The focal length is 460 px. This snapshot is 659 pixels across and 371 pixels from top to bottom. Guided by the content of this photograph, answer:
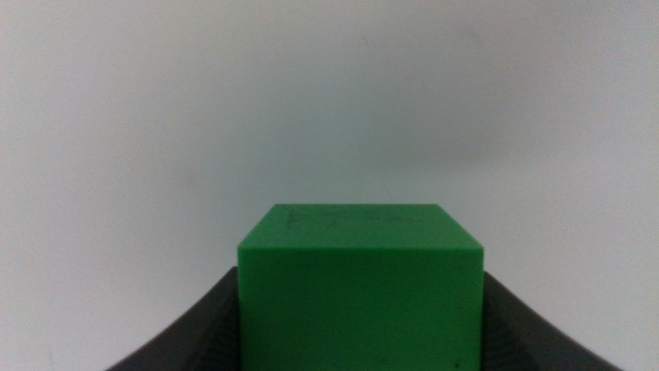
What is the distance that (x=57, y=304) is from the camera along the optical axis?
201 mm

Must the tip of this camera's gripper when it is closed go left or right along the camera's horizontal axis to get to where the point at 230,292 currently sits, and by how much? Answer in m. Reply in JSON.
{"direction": "left", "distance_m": 0.028}

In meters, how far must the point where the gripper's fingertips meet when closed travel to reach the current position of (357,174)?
0.082

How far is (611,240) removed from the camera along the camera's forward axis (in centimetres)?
19.1

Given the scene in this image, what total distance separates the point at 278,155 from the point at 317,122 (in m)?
0.021

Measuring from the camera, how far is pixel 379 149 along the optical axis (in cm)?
19.0

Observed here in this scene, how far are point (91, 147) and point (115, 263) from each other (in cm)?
4.9

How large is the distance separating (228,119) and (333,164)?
4.7 centimetres

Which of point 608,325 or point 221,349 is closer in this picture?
point 221,349

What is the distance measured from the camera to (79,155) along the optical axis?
0.193 m

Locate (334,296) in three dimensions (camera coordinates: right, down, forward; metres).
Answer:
(0.002, 0.023, 0.097)

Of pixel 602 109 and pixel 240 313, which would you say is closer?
pixel 240 313

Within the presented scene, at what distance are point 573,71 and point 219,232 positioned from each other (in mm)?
156

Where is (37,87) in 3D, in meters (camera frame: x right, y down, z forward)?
(-0.116, -0.041, 0.191)

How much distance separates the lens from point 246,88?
0.188 meters

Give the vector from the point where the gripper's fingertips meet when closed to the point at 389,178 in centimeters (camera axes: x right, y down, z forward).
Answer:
(2.0, -3.6, 7.2)

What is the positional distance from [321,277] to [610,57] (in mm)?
158

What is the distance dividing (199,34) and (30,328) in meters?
0.145

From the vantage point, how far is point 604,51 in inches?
7.19

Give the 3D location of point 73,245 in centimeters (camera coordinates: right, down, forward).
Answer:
(-10.5, 2.4, 19.8)

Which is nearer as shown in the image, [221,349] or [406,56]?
[221,349]

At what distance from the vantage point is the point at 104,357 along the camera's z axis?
0.665 feet

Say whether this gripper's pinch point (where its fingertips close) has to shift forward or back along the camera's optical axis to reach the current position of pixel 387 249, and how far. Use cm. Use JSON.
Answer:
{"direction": "back", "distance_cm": 2.3}

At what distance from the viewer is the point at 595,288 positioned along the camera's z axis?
0.633ft

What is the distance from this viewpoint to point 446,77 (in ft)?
0.609
